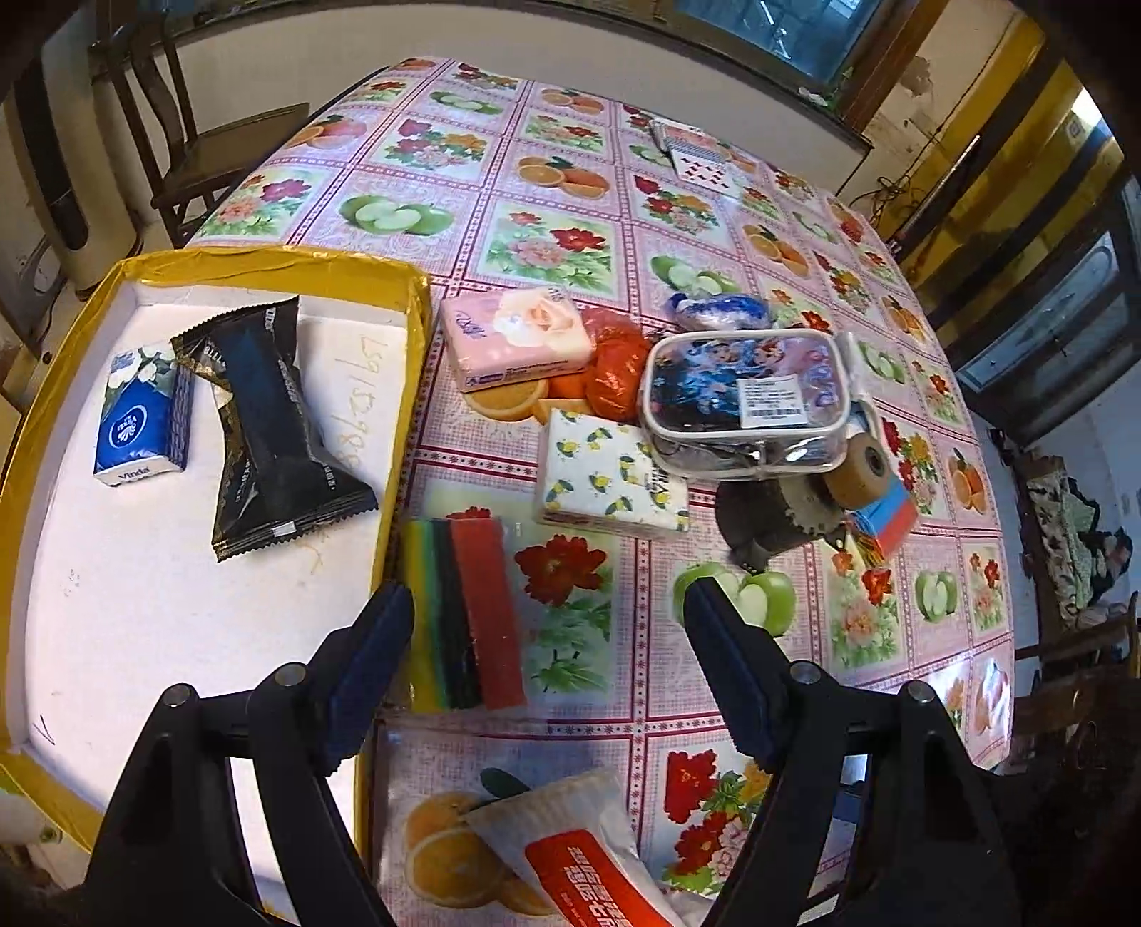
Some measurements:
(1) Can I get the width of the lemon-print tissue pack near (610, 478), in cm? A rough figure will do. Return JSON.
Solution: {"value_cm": 7}
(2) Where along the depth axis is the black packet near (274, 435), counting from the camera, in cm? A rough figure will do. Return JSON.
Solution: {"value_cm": 16}
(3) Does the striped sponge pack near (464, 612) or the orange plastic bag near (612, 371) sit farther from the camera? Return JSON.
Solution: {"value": "orange plastic bag"}
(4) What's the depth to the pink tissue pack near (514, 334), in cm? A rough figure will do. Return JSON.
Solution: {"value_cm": 22}
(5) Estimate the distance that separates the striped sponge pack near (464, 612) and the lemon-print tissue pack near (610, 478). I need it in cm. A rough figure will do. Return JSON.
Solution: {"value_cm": 9}
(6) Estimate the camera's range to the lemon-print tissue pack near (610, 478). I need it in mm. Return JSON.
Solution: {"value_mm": 201}
